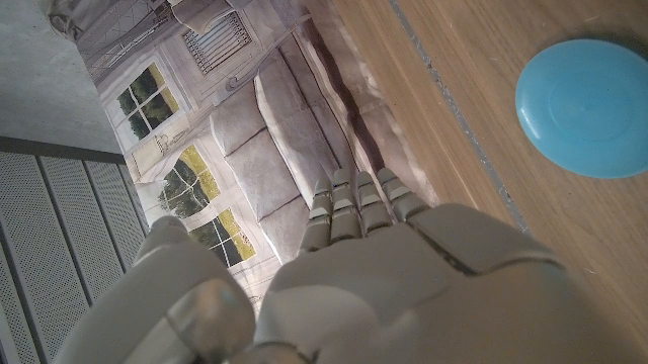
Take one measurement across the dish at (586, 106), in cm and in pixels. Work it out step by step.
Physical size ≈ 9.6 cm
Edges: (581, 39), (581, 174)
Size in pixels = 174 - 39 = 135 px
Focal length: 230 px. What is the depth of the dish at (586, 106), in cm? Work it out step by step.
Depth = focal length × physical size / size in pixels = 230 × 9.6 / 135 = 16.4 cm
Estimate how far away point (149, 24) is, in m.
0.75
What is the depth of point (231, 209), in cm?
64.1
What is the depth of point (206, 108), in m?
0.72
